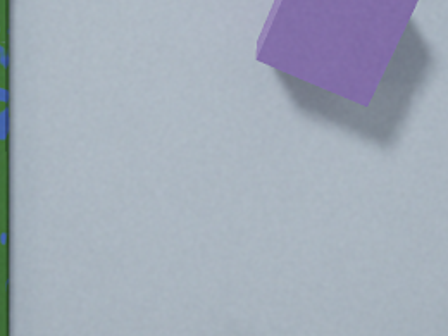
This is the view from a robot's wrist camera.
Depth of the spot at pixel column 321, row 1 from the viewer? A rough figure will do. Estimated at 6 inches.
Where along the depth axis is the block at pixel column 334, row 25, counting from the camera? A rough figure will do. Around 6 inches.
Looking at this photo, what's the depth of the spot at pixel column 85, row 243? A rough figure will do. About 8 inches from the camera.
